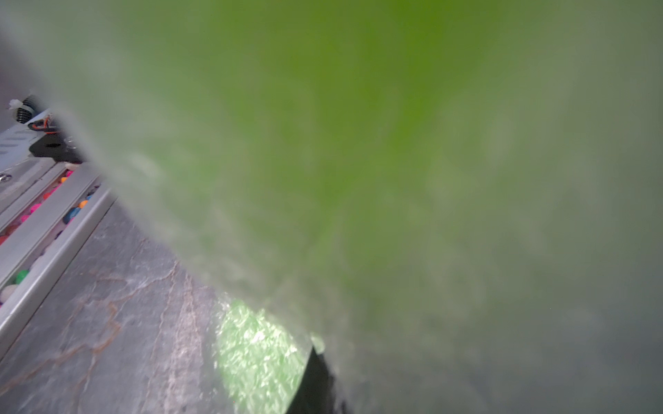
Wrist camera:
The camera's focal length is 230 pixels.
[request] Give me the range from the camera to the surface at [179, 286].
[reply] Roughly 14.3 cm.
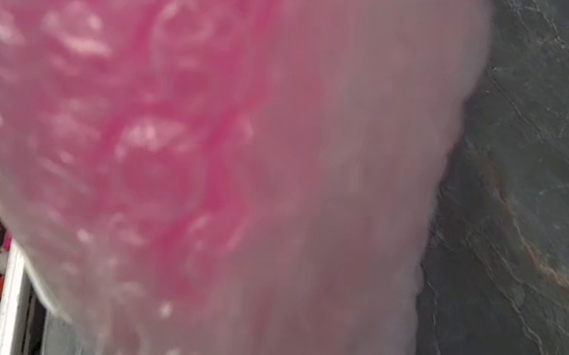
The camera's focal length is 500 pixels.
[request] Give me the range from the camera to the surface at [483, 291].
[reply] Roughly 28.1 cm.
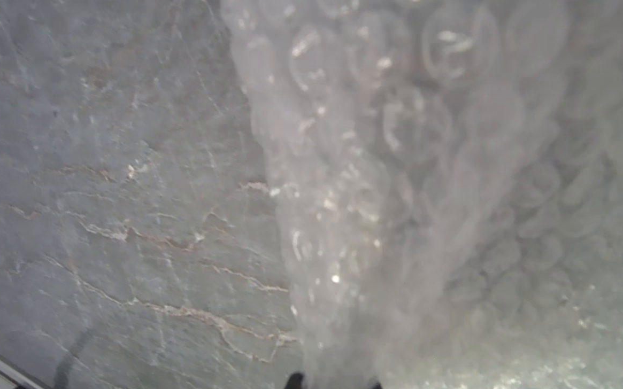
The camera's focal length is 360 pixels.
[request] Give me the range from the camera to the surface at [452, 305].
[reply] Roughly 11.4 cm.
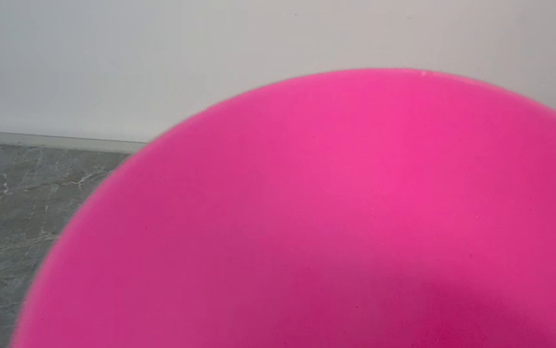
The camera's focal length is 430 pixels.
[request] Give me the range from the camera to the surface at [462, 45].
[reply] Roughly 23.6 cm.
